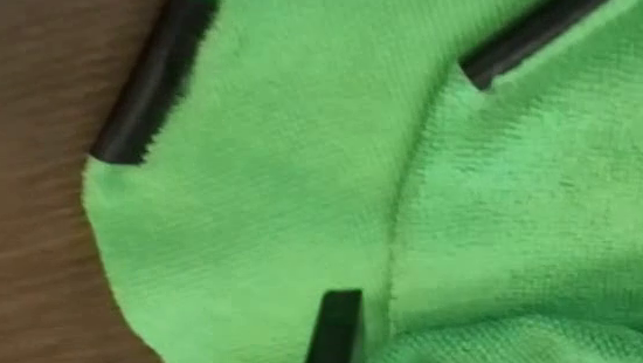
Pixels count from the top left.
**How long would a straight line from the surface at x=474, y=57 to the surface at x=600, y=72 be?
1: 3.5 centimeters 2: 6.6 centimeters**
1

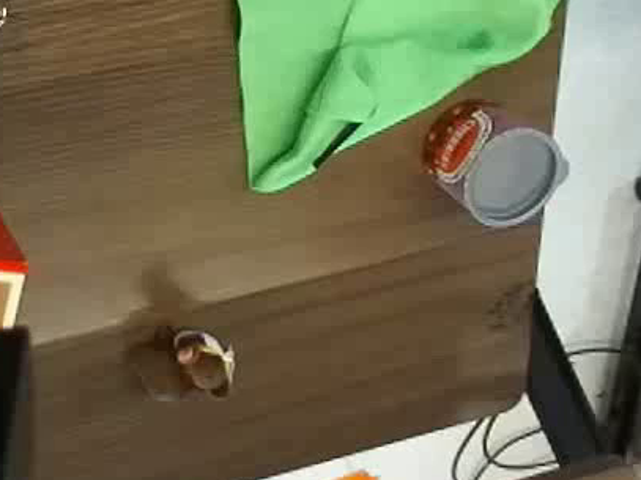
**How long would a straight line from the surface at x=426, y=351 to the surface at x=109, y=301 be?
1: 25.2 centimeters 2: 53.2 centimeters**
1

